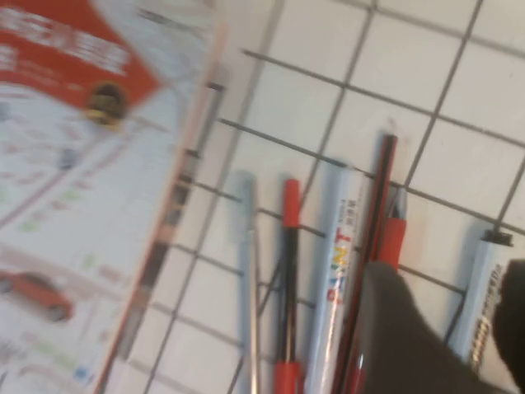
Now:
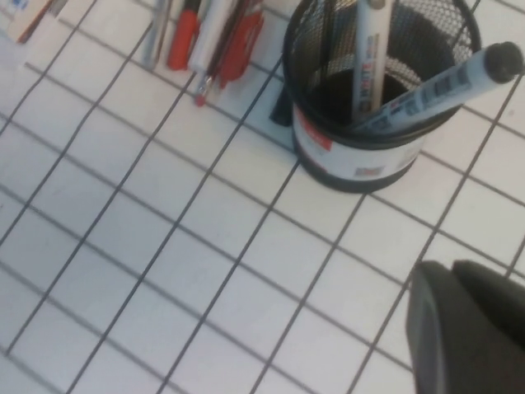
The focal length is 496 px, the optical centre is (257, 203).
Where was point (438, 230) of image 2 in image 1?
out of view
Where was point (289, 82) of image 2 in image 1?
out of view
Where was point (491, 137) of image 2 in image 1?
out of view
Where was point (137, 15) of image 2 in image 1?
[220, 352]
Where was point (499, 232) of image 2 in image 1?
out of view
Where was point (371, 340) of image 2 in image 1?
out of view
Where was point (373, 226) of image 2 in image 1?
out of view
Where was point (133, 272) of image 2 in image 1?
out of view
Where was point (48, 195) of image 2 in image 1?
out of view
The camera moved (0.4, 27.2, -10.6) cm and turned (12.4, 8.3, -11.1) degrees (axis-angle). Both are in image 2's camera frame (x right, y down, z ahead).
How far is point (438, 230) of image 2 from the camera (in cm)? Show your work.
In image 1: out of view, so can't triangulate
Estimated depth ≈ 30.8 cm
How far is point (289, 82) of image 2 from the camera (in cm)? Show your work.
In image 1: out of view, so can't triangulate
Estimated depth ≈ 23.3 cm
